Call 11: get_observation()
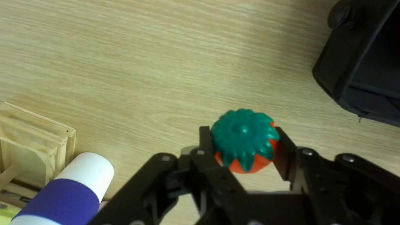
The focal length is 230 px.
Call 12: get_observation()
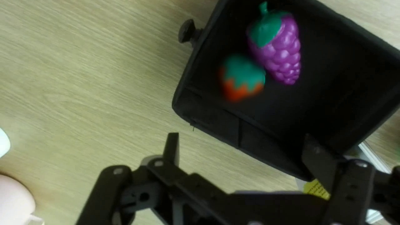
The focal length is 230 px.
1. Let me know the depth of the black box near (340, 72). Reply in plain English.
In camera coordinates, the black box near (340, 72) has a depth of 0.235 m.
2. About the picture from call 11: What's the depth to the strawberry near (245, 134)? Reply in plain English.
Along the camera's viewing axis, the strawberry near (245, 134) is 0.143 m out.
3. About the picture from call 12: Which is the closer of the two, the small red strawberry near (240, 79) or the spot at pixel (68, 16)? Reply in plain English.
Comparing the small red strawberry near (240, 79) and the spot at pixel (68, 16), the smaller distance from the camera belongs to the small red strawberry near (240, 79).
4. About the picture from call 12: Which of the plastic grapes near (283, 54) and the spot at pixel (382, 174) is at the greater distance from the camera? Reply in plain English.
Comparing the plastic grapes near (283, 54) with the spot at pixel (382, 174), the object at greater depth is the plastic grapes near (283, 54).
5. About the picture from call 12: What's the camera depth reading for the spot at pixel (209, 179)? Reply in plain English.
The estimated depth of the spot at pixel (209, 179) from the camera is 0.348 m.
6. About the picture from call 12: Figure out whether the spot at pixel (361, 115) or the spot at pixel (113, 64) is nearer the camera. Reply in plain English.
Comparing the spot at pixel (113, 64) with the spot at pixel (361, 115), the nearer to the camera is the spot at pixel (361, 115).
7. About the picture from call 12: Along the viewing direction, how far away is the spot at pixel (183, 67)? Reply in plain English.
The spot at pixel (183, 67) sits 0.271 m from the camera.
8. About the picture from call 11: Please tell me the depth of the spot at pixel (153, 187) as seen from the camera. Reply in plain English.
The spot at pixel (153, 187) sits 0.097 m from the camera.
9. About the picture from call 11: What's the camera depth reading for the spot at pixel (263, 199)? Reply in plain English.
The distance between the camera and the spot at pixel (263, 199) comes out to 0.092 m.
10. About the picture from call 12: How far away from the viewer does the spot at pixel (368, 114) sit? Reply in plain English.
The range from the camera to the spot at pixel (368, 114) is 0.203 m.
